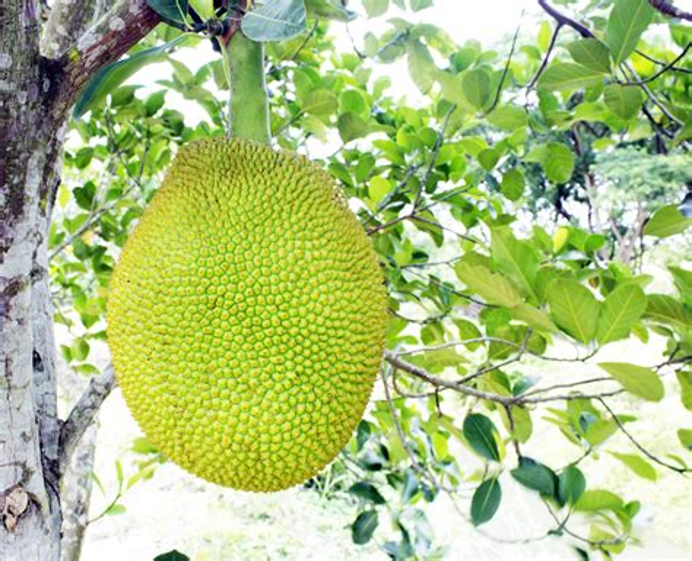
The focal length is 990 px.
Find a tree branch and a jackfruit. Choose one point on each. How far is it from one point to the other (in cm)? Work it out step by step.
Tree branch: at (83, 414), depth ~ 121.9 cm
Jackfruit: at (247, 317), depth ~ 111.4 cm
Gap across the image ~ 24.4 cm
Depth gap = 121.9 - 111.4 = 10.5 cm
Total distance = sqrt(gap across the image**2 + depth gap**2) = sqrt(24.4**2 + 10.5**2) = 26.6 cm
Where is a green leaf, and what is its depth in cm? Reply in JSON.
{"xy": [120, 75], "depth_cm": 103.0}
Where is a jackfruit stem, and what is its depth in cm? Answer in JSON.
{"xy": [247, 89], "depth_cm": 126.0}
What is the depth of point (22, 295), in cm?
103.3
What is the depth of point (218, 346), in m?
1.107
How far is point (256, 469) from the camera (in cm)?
110.9
